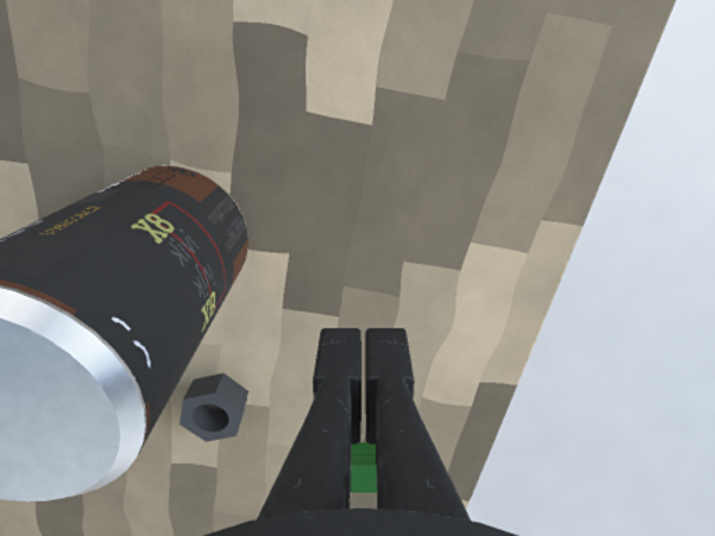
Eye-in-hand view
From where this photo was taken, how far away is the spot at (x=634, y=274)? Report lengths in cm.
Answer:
approx. 98.3 centimetres
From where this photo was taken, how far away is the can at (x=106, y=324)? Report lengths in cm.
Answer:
approx. 10.0 centimetres
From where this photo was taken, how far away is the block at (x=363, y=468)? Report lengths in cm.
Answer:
approx. 25.5 centimetres
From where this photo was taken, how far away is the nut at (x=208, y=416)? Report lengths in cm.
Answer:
approx. 25.1 centimetres
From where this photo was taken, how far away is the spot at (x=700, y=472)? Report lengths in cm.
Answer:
approx. 125.7 centimetres
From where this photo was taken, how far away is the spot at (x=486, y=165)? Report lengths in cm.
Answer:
approx. 19.7 centimetres
